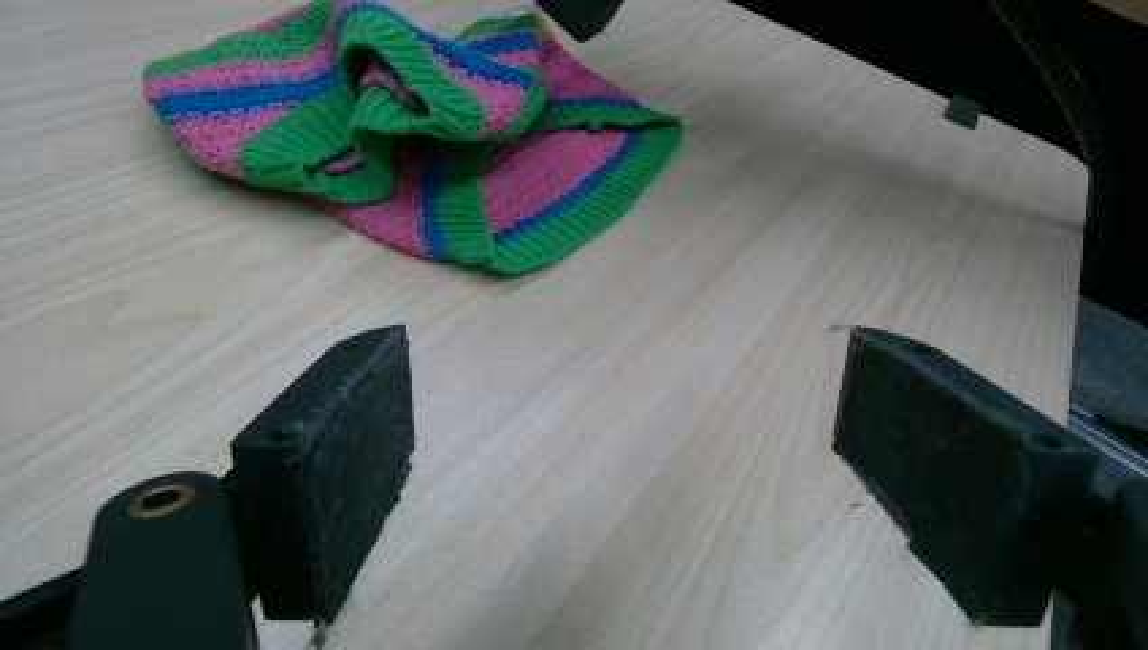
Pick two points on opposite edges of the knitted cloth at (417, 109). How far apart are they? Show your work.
Actual size ≈ 16.9 cm
Edges: (237, 34), (631, 199)
Size in the image = √((631 - 237)² + (199 - 34)²) = 427 px
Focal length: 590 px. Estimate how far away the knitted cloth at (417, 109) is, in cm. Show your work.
Depth = focal length × actual size / size in the image = 590 × 16.9 / 427 = 23.4 cm
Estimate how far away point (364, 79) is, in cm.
19.0
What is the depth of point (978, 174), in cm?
33.8
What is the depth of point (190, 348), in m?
0.16
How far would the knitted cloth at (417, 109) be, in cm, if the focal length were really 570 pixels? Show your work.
Depth = focal length × actual size / size in the image = 570 × 16.9 / 427 = 22.6 cm
